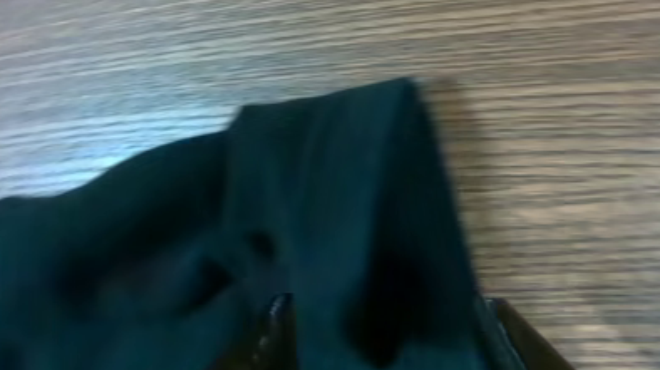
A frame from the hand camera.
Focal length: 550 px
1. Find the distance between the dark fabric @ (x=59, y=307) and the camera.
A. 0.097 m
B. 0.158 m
B
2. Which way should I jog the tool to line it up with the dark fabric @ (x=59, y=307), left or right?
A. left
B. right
A
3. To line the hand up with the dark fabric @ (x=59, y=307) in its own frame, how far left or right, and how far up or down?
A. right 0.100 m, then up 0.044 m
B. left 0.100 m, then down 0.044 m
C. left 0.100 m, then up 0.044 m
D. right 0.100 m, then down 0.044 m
B
